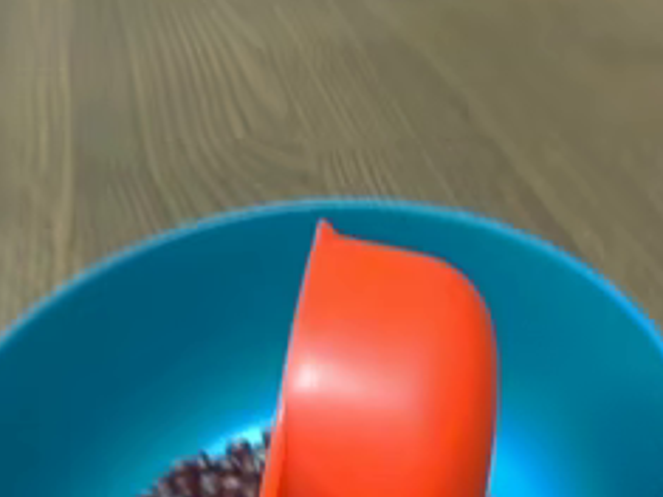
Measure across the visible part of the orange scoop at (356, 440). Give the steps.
True size ≈ 3.0 cm
Edges: (279, 426), (486, 466)
Size in pixels = √((486 − 279)² + (466 − 426)²) = 211 px
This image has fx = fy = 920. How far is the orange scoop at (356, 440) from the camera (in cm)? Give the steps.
Distance from the camera = focal length × true size / size in pixels = 920 × 3.0 / 211 = 13.1 cm
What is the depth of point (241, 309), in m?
0.265
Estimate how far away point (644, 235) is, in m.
0.386
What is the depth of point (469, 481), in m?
0.126
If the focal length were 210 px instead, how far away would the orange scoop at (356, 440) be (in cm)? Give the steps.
Distance from the camera = focal length × true size / size in pixels = 210 × 3.0 / 211 = 3.0 cm
